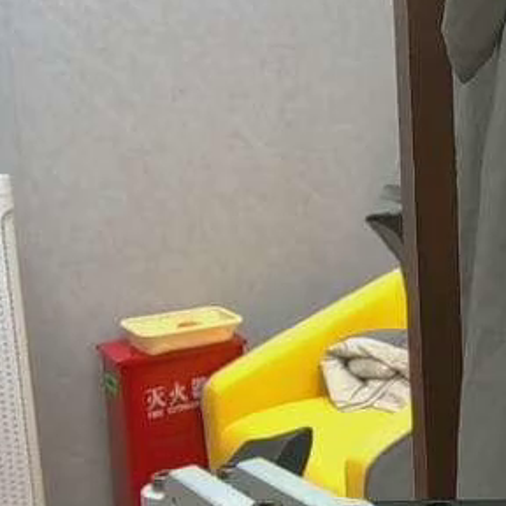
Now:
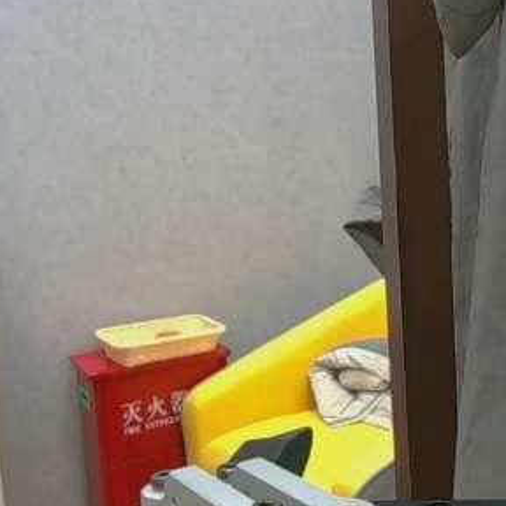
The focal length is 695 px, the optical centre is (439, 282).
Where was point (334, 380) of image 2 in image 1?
[344, 368]
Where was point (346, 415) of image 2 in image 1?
[356, 400]
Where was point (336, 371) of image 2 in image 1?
[346, 360]
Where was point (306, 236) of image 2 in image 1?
[317, 233]
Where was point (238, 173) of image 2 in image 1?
[253, 173]
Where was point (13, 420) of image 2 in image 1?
[44, 405]
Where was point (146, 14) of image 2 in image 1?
[168, 24]
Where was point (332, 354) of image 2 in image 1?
[343, 343]
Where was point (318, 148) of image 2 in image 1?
[329, 149]
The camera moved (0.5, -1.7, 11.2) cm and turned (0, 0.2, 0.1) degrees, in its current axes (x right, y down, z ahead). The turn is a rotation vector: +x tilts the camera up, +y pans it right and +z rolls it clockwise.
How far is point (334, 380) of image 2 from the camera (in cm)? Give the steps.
Match in image 1: (344, 368)
Lens distortion: small
With the camera's turn undone = (344, 368) rotated by (0, -0.2, -0.1) degrees = (342, 368)
Shift in y = 368 − 380 = -12 px
Pixels from centre = 368 − 282 = 86 px
Depth = (focal length × move down − pixels from centre × move ahead) ÷ shift = (695 × (-1.7) − 86 × 11.2) ÷ (-12) = (-1181.5 − 963.2) ÷ (-12) = -2144.7 ÷ (-12) = 178.7 cm
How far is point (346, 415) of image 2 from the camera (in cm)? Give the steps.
Match in image 1: (356, 400)
Lens distortion: small
With the camera's turn undone = (356, 400) rotated by (0, -0.2, -0.1) degrees = (354, 400)
Shift in y = 400 − 415 = -15 px
Pixels from centre = 400 − 282 = 118 px
Depth = (focal length × move down − pixels from centre × move ahead) ÷ shift = (695 × (-1.7) − 118 × 11.2) ÷ (-15) = (-1181.5 − 1321.6) ÷ (-15) = -2503.1 ÷ (-15) = 166.9 cm
